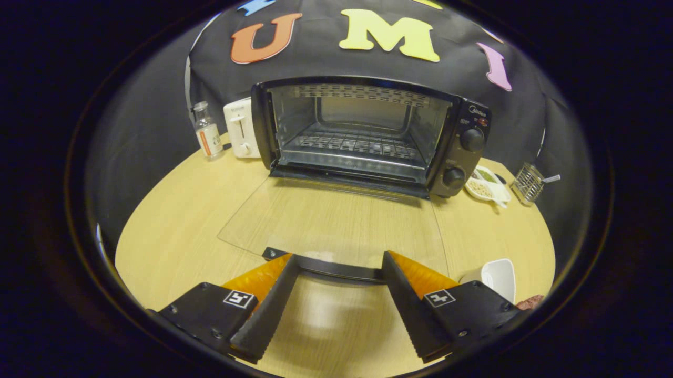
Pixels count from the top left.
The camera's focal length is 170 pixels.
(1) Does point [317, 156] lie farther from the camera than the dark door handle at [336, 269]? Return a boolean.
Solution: true
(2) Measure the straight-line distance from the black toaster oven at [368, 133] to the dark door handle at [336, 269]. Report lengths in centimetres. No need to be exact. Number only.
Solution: 34
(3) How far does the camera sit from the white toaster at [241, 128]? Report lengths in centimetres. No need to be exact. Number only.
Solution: 30
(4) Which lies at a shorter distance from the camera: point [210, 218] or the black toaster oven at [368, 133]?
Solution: point [210, 218]
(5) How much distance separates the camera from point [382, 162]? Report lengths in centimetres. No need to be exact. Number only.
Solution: 27
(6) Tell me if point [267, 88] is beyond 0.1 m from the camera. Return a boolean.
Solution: true
